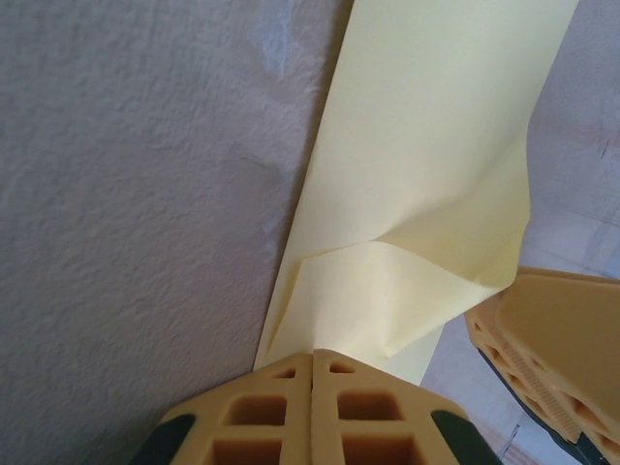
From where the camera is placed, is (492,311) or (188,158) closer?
(188,158)

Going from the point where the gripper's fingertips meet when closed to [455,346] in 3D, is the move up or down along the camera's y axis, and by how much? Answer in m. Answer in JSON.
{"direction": "down", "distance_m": 0.020}

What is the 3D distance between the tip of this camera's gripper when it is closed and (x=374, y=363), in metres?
0.028

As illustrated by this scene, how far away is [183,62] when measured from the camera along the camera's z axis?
4.6cm

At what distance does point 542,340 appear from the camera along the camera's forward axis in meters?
0.090

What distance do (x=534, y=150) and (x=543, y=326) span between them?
0.264 feet

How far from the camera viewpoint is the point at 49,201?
0.043m

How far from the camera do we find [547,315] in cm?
9.1

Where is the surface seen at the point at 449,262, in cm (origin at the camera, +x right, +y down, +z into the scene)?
(4.3, 1.0, 11.3)

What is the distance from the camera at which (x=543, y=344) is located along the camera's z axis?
90 mm

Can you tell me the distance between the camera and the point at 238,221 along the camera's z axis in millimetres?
62

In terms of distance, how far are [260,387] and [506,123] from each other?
0.343ft

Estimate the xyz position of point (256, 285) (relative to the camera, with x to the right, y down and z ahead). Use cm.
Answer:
(-0.9, 1.0, 7.1)

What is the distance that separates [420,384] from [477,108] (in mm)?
117

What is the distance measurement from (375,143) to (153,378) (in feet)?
0.199

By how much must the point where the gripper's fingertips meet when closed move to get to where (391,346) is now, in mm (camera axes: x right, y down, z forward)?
(25, 1, 21)

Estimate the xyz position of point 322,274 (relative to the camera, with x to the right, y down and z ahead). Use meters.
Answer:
(0.004, 0.010, 0.083)

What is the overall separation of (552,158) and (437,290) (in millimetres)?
96

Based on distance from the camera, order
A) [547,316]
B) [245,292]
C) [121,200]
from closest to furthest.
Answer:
[121,200], [245,292], [547,316]

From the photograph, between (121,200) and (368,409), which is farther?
(368,409)

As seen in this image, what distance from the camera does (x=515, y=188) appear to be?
13.4cm

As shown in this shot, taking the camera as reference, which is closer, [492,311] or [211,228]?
[211,228]

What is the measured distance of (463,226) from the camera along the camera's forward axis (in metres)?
0.118

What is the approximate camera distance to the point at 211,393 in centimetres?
7.1

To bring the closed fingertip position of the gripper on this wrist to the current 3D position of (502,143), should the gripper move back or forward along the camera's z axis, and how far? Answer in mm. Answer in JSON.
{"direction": "forward", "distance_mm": 25}

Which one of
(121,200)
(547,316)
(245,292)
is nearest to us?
(121,200)
